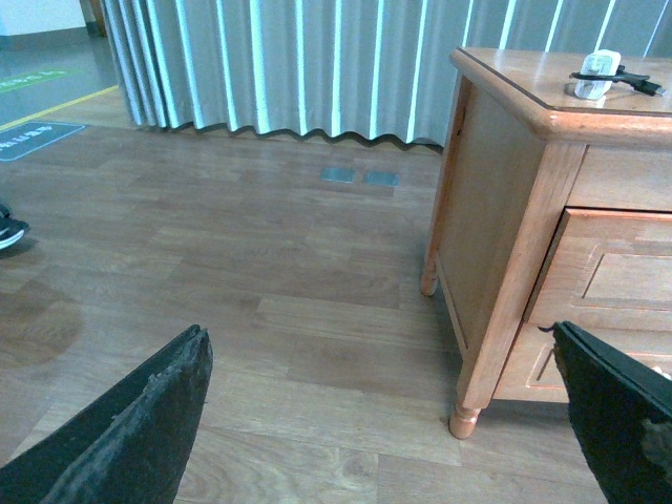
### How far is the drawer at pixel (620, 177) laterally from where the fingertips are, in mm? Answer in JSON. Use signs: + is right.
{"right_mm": 263}

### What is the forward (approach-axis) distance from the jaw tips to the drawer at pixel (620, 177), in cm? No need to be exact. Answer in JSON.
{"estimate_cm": 30}

